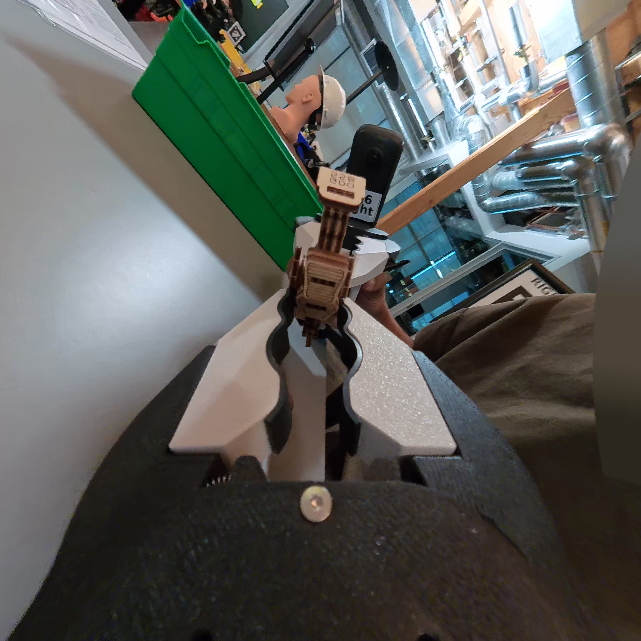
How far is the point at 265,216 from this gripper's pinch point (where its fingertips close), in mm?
264

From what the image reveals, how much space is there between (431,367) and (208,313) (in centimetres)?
16.9

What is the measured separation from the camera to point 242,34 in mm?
3931

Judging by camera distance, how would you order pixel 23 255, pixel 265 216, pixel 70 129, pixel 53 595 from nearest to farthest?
1. pixel 53 595
2. pixel 23 255
3. pixel 70 129
4. pixel 265 216

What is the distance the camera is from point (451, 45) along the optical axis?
342.3 cm

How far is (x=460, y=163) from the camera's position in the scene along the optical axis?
8.169 ft

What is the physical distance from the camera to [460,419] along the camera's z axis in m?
0.070

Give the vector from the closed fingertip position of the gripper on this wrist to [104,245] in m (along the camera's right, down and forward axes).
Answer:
(-0.126, -0.029, 0.004)

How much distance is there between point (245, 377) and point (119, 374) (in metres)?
0.082

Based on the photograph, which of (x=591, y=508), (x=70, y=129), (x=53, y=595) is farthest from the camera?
(x=70, y=129)

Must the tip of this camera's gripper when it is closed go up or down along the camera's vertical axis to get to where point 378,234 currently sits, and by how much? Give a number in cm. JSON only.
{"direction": "up", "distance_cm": 6.4}

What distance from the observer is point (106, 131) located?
0.726 feet

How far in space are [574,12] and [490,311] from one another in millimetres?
2646

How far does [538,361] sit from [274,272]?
0.316 meters

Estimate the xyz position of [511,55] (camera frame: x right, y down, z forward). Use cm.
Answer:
(199.4, -276.8, 281.0)

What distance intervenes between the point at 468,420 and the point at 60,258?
18.4 cm

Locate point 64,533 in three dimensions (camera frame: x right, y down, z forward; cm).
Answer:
(-7.9, 6.6, 8.4)

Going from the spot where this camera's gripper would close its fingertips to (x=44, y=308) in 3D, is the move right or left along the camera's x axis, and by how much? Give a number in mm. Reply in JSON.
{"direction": "left", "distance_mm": 116}

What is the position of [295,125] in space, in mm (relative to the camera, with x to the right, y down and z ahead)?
(-135, -1057, 1455)

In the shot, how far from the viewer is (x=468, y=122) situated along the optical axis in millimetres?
3260

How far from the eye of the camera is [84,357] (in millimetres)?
116

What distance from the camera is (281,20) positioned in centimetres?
477.7

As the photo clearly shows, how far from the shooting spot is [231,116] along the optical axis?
1.000ft

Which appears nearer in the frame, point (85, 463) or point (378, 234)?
point (85, 463)

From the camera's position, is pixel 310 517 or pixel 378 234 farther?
pixel 378 234

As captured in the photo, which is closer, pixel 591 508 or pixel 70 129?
pixel 591 508

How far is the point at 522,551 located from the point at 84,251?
203 millimetres
